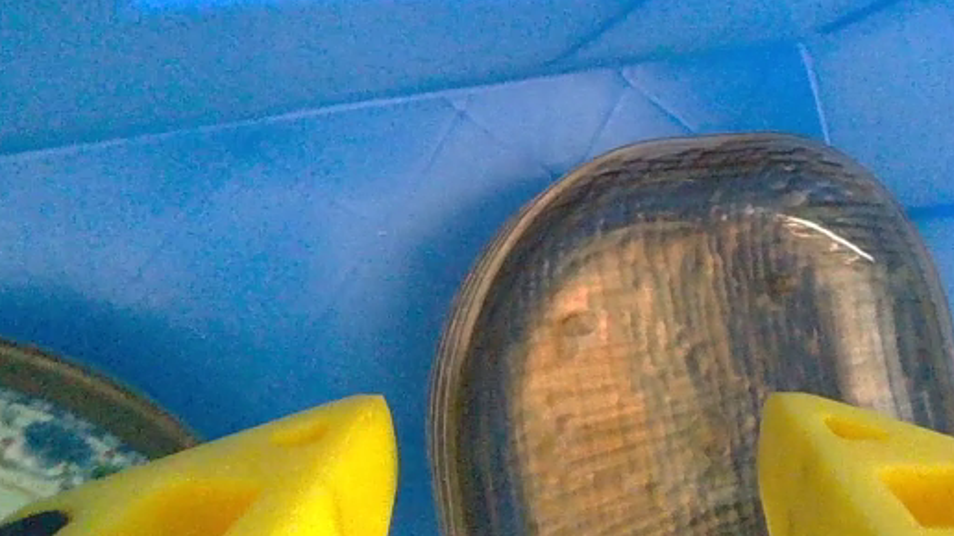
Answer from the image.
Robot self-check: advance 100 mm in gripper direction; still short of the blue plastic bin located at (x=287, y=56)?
No.

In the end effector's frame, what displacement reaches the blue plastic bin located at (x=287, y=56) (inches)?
The hand-frame displacement from the fingertips to the blue plastic bin located at (x=287, y=56) is 2.0 in to the left, 1.3 in up and 2.0 in forward.

